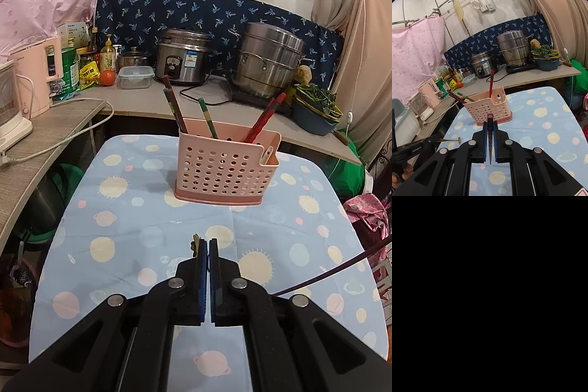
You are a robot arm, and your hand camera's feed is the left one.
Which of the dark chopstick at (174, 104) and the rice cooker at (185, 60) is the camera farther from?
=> My answer is the rice cooker.
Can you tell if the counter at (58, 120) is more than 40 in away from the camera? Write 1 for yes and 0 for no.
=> 0
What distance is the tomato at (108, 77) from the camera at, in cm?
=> That's 65.9 cm.
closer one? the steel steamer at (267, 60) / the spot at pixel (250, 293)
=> The spot at pixel (250, 293) is closer.
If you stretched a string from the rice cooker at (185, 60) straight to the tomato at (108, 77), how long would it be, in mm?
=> Looks like 334 mm.
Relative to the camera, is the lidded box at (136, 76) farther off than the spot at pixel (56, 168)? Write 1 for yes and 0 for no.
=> 1
